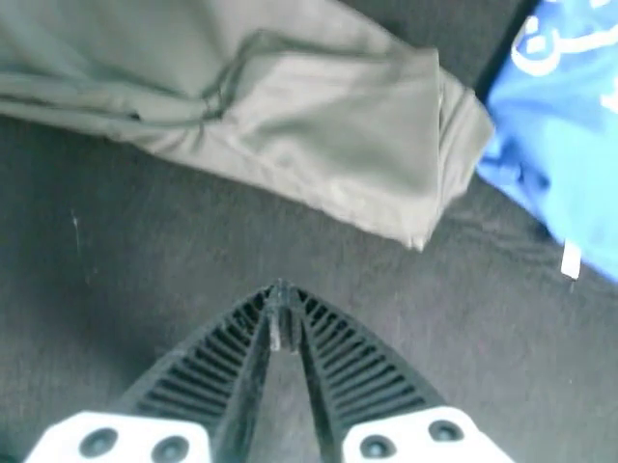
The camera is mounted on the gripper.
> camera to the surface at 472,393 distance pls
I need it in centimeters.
29.7 centimeters
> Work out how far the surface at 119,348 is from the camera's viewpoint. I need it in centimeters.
28.0 centimeters
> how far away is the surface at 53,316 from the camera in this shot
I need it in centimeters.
27.6 centimeters
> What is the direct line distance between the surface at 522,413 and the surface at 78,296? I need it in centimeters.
30.3 centimeters
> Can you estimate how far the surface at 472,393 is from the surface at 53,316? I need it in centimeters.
27.7 centimeters
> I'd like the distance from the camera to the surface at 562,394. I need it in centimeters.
30.1 centimeters
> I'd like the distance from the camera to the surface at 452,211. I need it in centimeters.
28.2 centimeters
